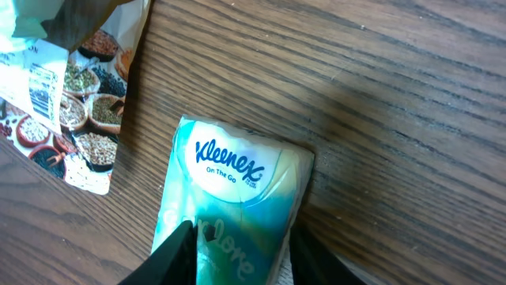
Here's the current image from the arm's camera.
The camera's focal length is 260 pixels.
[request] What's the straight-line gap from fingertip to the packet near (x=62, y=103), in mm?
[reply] 101 mm
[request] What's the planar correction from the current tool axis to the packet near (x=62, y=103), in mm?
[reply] 84 mm left; 40 mm up
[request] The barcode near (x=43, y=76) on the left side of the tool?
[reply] yep
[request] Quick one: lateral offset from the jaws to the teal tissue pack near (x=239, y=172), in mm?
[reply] 4 mm left
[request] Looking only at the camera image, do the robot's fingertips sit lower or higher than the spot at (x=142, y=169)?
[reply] lower
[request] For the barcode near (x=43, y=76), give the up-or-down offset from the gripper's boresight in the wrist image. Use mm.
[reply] 51 mm up
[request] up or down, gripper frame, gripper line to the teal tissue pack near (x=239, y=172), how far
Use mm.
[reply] 24 mm up
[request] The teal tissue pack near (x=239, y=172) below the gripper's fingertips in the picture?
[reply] nope
